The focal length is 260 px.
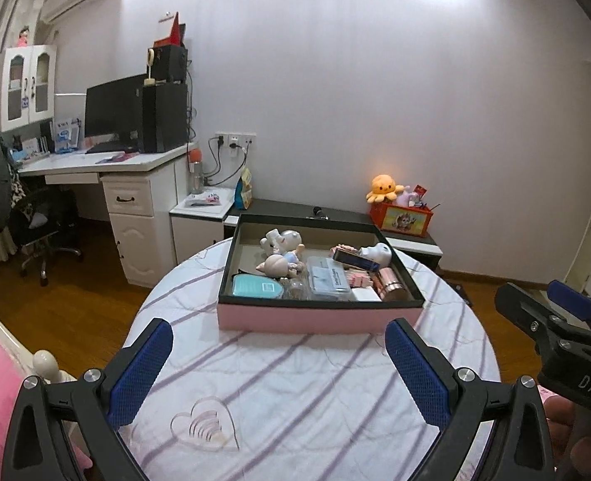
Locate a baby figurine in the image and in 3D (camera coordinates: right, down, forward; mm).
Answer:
(281, 264), at (-21, 36, 390)

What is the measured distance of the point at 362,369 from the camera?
11.12 inches

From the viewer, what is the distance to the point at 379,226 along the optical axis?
1378 millimetres

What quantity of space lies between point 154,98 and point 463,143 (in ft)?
5.842

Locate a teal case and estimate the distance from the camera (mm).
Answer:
[258, 285], 341 mm

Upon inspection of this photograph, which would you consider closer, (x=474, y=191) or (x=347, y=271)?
(x=347, y=271)

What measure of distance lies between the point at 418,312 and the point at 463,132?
1.508 meters

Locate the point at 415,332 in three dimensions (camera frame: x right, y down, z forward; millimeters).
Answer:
(49, 37, 92)

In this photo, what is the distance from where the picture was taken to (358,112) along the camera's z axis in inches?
50.64

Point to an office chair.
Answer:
(41, 226)

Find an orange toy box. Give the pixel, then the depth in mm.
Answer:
(402,220), 1343 mm

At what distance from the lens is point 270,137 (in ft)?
4.531

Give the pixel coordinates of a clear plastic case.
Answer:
(329, 279)

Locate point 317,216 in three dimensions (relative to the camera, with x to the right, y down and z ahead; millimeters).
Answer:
(118, -130, 1366)

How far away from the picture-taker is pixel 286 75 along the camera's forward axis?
1203 millimetres

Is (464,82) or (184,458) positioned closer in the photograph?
(184,458)

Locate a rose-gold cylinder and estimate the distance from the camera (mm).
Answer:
(389, 280), 374 mm

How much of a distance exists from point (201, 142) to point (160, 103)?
413 mm

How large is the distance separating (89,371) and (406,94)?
161.2cm

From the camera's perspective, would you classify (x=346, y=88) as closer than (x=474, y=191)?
Yes

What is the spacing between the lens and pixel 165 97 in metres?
1.014

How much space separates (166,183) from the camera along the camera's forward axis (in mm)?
1135

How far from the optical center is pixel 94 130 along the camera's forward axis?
1181 mm
